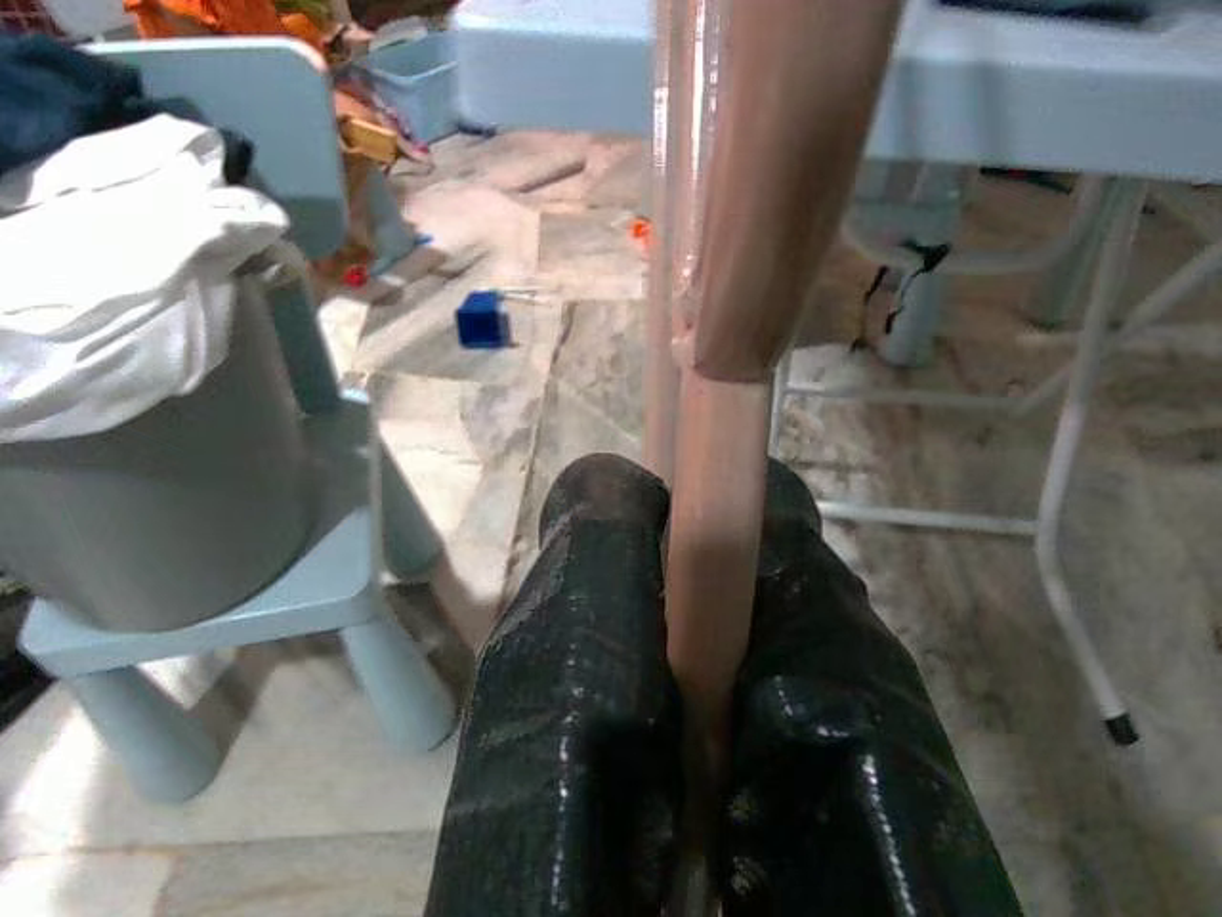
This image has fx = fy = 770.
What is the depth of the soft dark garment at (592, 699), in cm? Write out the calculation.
True span ≈ 1.6 cm
Endpoints: (478, 678), (677, 716)
Span in pixels = √((677 - 478)² + (716 - 678)²) = 203 px
Depth = focal length · true span / span in pixels = 770 · 1.6 / 203 = 6.1 cm
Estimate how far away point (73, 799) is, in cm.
82.8
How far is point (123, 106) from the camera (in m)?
0.542
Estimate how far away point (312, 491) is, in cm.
71.1
